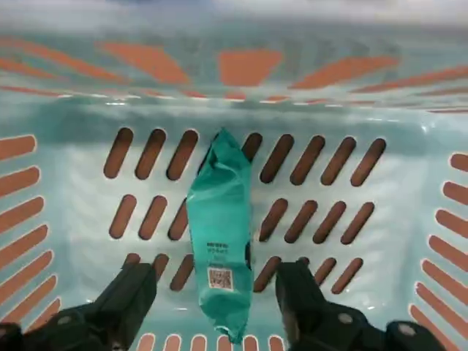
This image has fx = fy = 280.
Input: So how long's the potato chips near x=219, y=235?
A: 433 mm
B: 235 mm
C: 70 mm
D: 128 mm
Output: D
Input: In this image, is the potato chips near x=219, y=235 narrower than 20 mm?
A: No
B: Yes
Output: A
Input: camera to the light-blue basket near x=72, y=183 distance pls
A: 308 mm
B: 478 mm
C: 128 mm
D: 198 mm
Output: D
